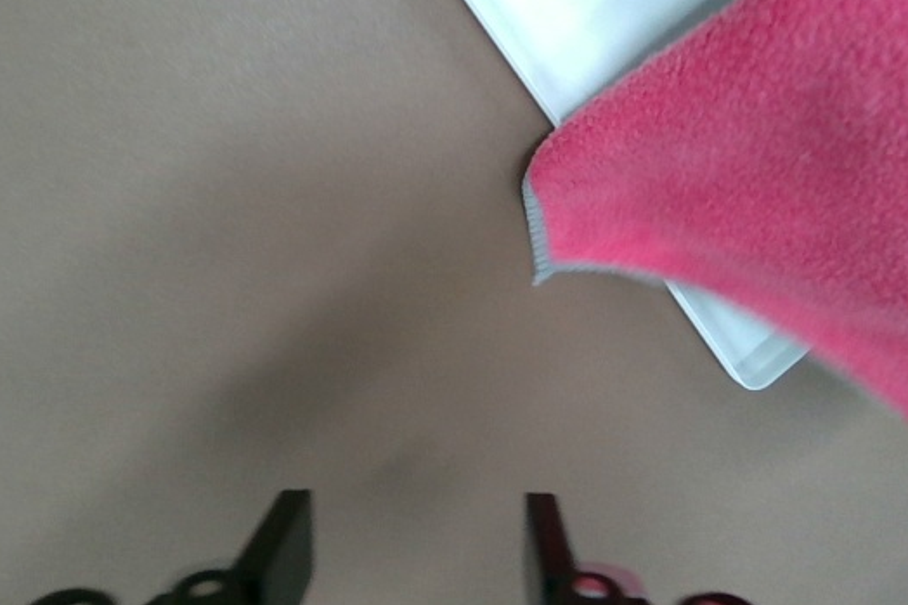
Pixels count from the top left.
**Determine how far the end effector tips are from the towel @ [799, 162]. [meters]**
0.125

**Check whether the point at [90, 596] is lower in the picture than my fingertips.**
yes

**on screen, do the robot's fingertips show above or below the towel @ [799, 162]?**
below

